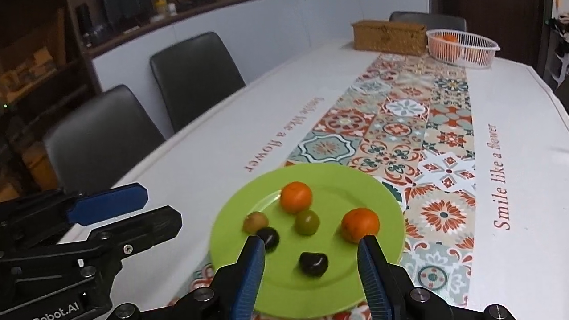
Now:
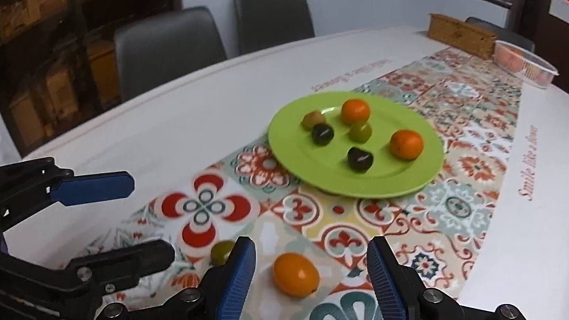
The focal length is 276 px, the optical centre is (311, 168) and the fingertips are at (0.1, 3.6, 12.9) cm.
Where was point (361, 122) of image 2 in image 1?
[304, 213]
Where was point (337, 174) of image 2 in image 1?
[295, 289]
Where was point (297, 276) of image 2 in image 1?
out of view
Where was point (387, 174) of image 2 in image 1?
[346, 269]
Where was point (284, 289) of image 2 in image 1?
out of view
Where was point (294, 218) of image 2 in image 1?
out of view
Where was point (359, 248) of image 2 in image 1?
out of view
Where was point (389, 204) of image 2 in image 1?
[357, 305]
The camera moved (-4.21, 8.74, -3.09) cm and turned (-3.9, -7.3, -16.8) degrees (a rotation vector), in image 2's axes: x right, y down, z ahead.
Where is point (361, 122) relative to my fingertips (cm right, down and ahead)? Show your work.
Same point in image 1: (304, 213)
Lens distortion: small
With the camera's turn undone = (304, 213) rotated by (3.9, 7.3, 16.8) degrees = (329, 195)
Parallax in y = 195 - 122 = 73 px
Pixels from centre = 195 - 168 = 27 px
Depth = (focal length * move down - pixels from centre * move ahead) / parallax = (276 * 8.74 - 27 * (-3.09)) / 73 = (2412.24 - (-83.43)) / 73 = 2495.67 / 73 = 34.2 cm
Right of the camera = (x - centre x) * depth / focal length = (361 - 311) * 34.2 / 276 = 6.2 cm
Down from the camera = (y - centre y) * depth / focal length = (122 - 168) * 34.2 / 276 = -5.7 cm
Offset = (right, down, depth) - fingertips = (6.2, -5.7, 34.2) - (0.1, 3.6, 12.9) = (6.1, -9.3, 21.3) cm
Between the fingers? no
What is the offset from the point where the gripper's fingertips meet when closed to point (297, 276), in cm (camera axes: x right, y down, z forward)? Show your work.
Same point in image 1: out of view, so can't triangulate
Depth by eye: about 18.3 cm
Right of the camera: about -1.0 cm
Down from the camera: about 7.6 cm
Offset = (right, down, depth) - fingertips = (-1.0, 7.6, 18.3) - (0.1, 3.6, 12.9) = (-1.1, 4.0, 5.4) cm
Between the fingers? no
